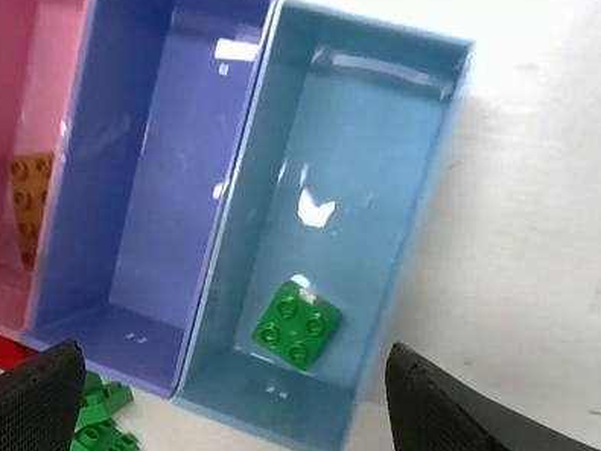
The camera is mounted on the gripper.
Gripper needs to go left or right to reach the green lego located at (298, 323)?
right
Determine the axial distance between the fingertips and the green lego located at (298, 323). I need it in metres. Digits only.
0.089
